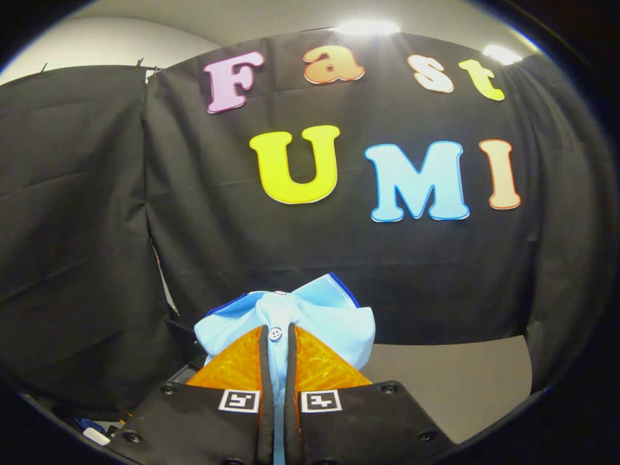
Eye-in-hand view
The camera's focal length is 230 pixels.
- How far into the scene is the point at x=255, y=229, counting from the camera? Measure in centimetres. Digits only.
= 87.8
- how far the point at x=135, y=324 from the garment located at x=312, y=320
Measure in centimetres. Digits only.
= 99.0
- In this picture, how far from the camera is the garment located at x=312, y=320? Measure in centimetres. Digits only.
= 14.6
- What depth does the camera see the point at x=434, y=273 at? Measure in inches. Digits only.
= 30.7
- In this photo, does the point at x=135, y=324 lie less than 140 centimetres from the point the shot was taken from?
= Yes
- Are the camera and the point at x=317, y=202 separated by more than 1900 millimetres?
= No
